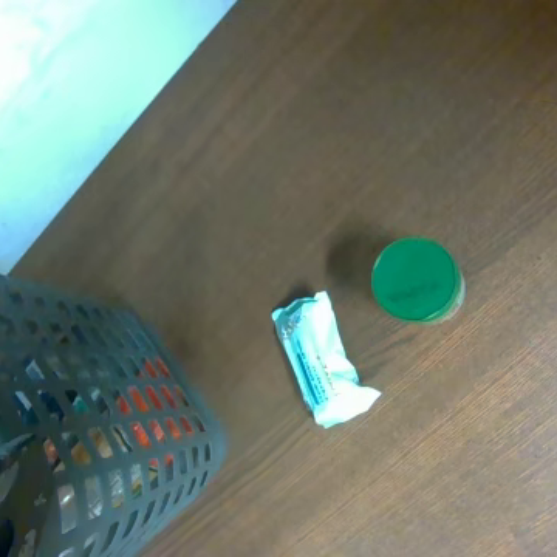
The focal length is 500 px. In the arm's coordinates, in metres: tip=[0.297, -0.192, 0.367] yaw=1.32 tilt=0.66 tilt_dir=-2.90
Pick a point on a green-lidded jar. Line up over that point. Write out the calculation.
Green-lidded jar: at (416, 280)
Spot straight below the gripper: (461, 373)
Gap right in the picture ≈ -0.026 m
Gap up in the picture ≈ 0.074 m
Picture right, in the arm's axes = (cos(yaw), sin(yaw)) = (cos(1.32), sin(1.32)) = (0.248, 0.969)
Picture up, in the arm's axes = (-sin(yaw), cos(yaw)) = (-0.969, 0.248)
Move = gap right * picture right + gap up * picture up = -0.026 * (0.248, 0.969) + 0.074 * (-0.969, 0.248) = (-0.078, -0.007) m
Target = tip + move = (0.297, -0.192) + (-0.078, -0.007) = (0.219, -0.199) m
Length of the move = sqrt((-0.078)^2 + (-0.007)^2) = 0.078 m
Lined up to begin with (within 0.02 m)? 0.078 >= 0.02, so no
